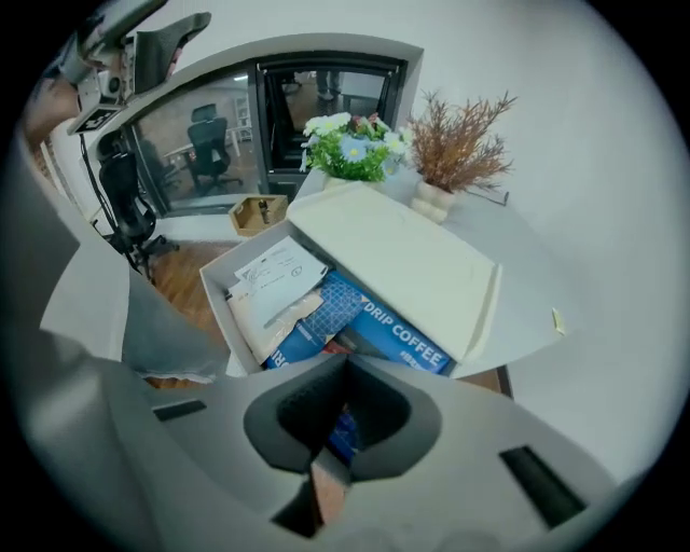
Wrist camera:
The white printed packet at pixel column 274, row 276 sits 162 mm from the camera.
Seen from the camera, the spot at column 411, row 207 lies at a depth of 348 mm.
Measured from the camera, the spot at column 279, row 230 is 190 mm away.
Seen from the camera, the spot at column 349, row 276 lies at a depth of 166 mm.
